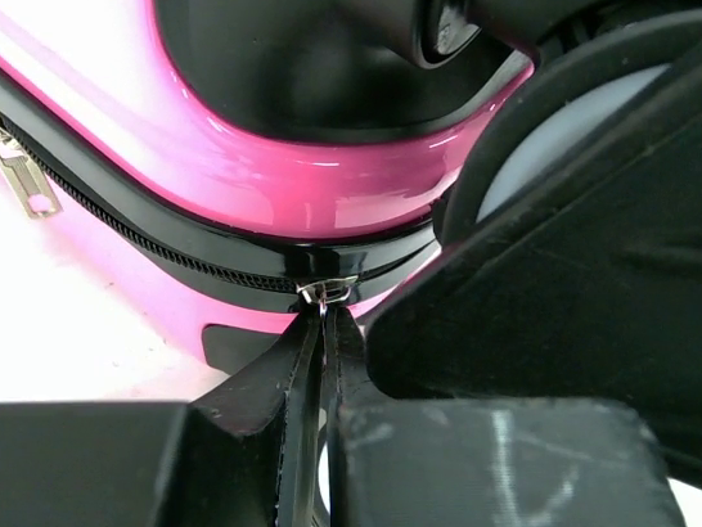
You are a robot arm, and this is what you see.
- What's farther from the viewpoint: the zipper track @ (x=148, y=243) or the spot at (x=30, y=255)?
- The spot at (x=30, y=255)
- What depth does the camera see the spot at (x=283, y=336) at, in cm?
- Roughly 11.5cm
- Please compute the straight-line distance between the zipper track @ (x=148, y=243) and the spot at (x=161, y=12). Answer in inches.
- Roughly 2.5in
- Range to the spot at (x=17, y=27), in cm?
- Roughly 11.3cm
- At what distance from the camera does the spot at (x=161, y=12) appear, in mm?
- Roughly 90mm
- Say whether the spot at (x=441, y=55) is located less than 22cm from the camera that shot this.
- Yes
